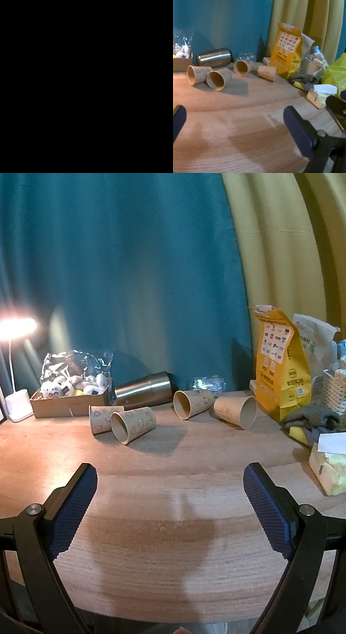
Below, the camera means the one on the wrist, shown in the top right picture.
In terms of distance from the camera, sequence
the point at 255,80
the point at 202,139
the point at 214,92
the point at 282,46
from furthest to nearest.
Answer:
the point at 282,46 > the point at 255,80 > the point at 214,92 > the point at 202,139

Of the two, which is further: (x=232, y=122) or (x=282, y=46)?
(x=282, y=46)

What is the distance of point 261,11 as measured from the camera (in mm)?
581

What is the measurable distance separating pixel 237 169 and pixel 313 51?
24.95 inches

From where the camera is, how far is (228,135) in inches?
10.99

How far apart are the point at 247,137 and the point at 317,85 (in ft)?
1.151

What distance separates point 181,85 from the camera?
0.374m

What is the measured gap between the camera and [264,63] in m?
0.740

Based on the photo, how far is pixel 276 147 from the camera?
0.287 meters

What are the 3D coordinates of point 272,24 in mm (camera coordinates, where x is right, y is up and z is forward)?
(90, 351, 655)

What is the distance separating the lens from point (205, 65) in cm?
47.8

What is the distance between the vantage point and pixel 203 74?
39.9 cm

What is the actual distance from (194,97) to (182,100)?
0.136 feet

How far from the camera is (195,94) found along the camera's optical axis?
0.361 meters

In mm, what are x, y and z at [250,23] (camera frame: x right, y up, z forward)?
(-39, 327, 593)

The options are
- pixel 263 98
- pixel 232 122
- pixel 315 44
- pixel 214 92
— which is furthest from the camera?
pixel 315 44

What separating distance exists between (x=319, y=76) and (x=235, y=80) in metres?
0.433

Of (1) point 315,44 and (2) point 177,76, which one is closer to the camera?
(2) point 177,76

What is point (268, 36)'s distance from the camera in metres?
0.705

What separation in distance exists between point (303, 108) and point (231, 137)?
0.291 m

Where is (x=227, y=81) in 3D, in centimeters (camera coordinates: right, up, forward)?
(-11.1, 1.6, 42.4)

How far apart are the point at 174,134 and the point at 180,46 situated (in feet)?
1.640

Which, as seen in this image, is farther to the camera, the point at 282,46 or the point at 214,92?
the point at 282,46
